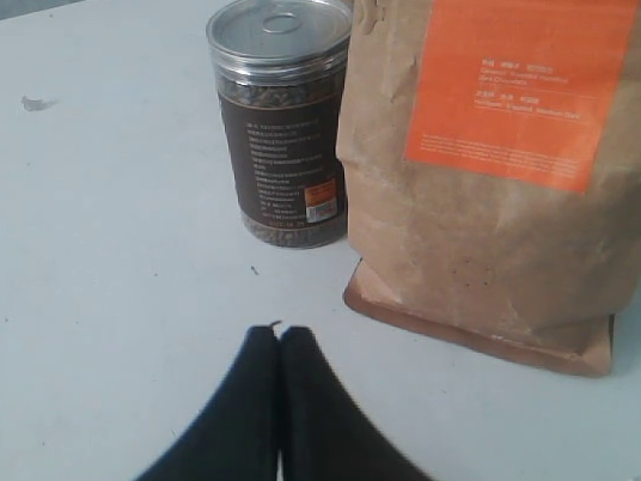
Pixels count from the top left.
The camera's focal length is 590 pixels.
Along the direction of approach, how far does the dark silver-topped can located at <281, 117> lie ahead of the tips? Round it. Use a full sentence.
In the gripper's forward direction, the gap from the tips to the dark silver-topped can located at <281, 117> measures 17 cm.
